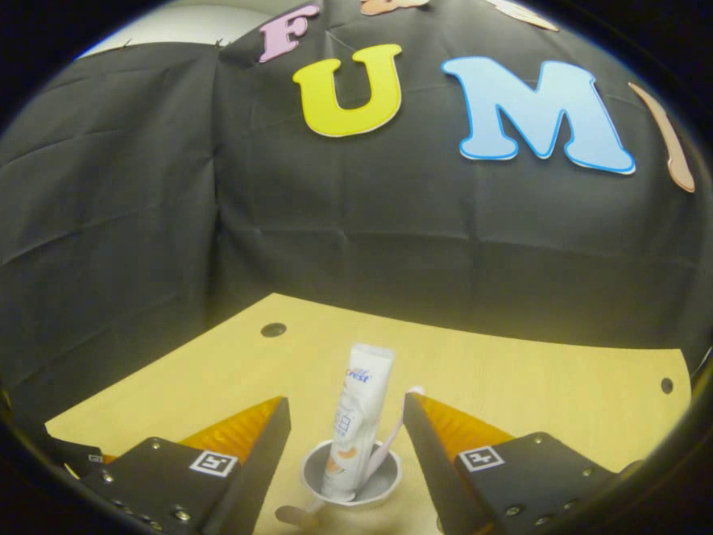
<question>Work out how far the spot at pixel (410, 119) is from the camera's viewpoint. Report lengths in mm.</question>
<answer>504mm.</answer>
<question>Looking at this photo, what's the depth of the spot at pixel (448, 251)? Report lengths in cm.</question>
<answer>55.3cm.</answer>
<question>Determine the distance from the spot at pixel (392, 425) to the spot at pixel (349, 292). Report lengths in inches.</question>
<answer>18.9in.</answer>
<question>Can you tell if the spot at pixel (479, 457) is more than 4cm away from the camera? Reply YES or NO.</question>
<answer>YES.</answer>
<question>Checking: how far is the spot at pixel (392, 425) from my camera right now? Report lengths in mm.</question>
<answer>281mm.</answer>
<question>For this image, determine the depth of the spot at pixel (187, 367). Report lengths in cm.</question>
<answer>38.7cm.</answer>
